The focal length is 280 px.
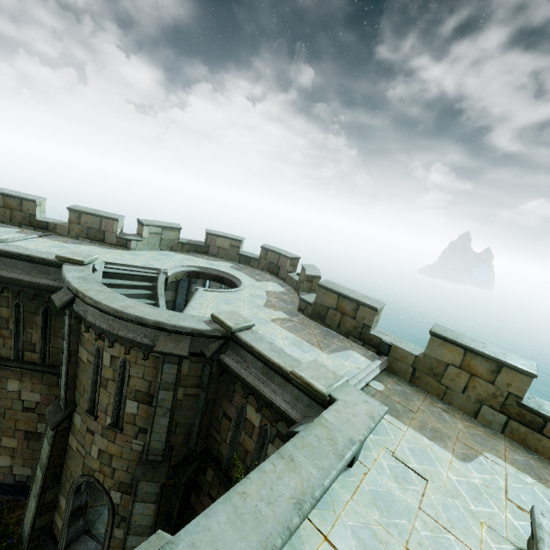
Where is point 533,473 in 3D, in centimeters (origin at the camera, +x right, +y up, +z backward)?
(557, -427, -593)

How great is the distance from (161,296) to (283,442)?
24.1ft

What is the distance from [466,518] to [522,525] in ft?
3.61

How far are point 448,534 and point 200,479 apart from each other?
305 inches

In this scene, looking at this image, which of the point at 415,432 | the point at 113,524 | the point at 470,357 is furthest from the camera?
the point at 113,524

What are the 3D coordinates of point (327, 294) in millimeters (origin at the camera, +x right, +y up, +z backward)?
(1935, -708, -10070)

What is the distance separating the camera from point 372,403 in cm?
597

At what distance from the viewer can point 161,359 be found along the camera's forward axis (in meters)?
7.71

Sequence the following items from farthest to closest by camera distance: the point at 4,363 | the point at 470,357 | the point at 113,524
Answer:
the point at 4,363 → the point at 113,524 → the point at 470,357

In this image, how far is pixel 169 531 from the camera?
917 centimetres

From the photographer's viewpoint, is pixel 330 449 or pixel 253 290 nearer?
pixel 330 449

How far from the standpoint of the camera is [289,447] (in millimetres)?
4340

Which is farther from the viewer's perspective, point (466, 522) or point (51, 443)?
point (51, 443)

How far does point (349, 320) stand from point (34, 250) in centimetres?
1170

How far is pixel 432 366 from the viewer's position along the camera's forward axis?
314 inches

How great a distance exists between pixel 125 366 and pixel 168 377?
5.36ft

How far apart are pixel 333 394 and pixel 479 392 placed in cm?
438

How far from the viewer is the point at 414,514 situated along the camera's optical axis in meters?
4.39

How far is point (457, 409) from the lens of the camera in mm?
7590

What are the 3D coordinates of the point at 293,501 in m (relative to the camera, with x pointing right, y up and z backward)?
(0.24, -2.92, -3.54)

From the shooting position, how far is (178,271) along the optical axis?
42.4ft

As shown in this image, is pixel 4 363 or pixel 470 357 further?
pixel 4 363

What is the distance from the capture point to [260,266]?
16.2 m
